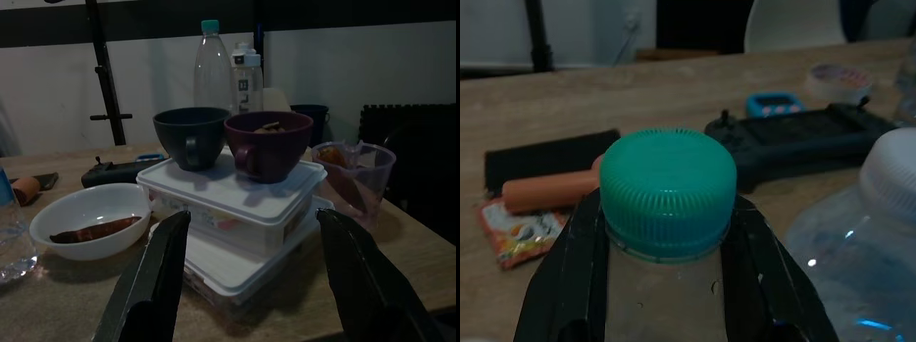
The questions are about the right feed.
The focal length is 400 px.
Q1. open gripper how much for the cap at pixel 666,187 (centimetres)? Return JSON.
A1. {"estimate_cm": 2.7}

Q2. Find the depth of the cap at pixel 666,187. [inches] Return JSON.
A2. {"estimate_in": 2.9}

